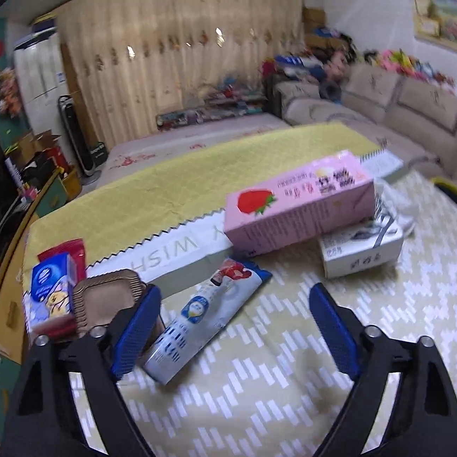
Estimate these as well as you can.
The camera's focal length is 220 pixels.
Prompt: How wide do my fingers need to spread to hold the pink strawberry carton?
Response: 5.8 cm

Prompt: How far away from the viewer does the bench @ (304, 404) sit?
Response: 10.1 cm

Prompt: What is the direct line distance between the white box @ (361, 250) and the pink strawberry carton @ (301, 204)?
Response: 5.9 cm

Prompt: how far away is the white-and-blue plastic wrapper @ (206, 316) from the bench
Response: 9.0 cm

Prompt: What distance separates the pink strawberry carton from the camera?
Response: 14.3 cm

